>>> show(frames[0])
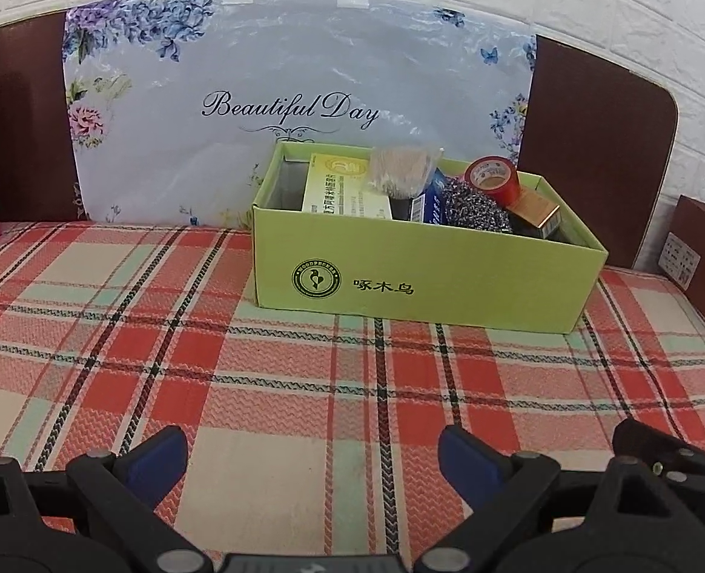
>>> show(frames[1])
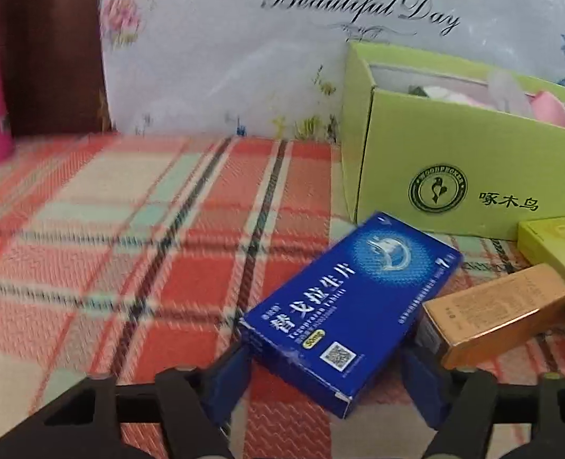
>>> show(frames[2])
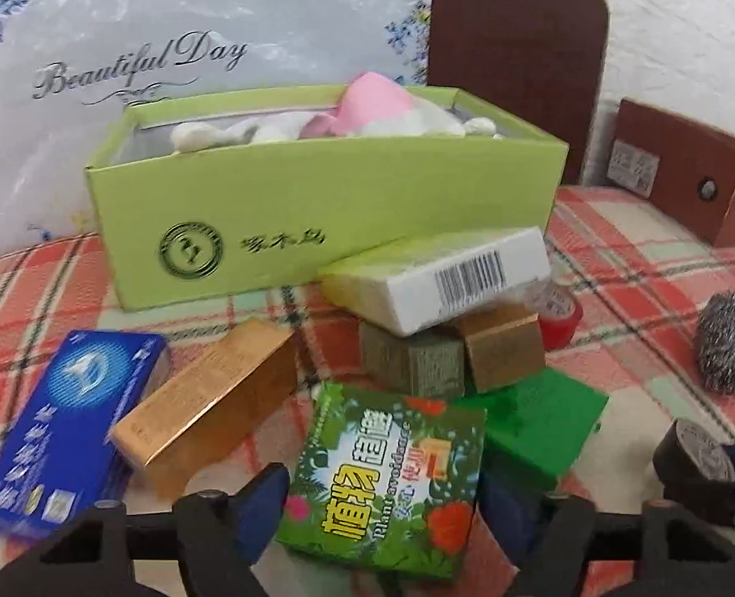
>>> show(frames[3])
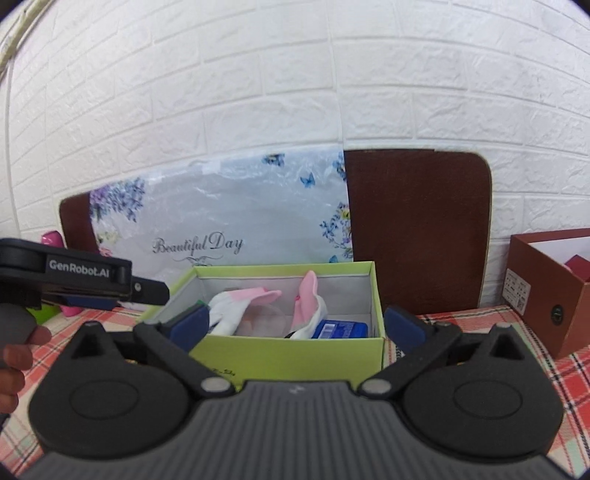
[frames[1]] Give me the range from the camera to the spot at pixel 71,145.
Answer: Approx. 34.6 cm
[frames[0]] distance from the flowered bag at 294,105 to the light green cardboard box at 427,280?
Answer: Approx. 22.0 cm
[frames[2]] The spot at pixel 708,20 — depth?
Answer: Approx. 45.1 cm
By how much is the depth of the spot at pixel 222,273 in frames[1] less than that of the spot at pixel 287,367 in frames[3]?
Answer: 4.8 cm
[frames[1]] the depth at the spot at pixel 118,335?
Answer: Approx. 16.7 cm
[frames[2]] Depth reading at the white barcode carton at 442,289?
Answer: Approx. 16.0 cm
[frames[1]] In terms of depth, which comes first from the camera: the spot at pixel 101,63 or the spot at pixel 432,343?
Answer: The spot at pixel 432,343
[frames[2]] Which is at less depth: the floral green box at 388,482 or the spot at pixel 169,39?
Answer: The floral green box at 388,482
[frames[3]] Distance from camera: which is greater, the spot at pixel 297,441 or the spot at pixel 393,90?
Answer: The spot at pixel 393,90
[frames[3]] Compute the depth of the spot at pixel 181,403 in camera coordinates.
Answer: Approx. 4.7 cm
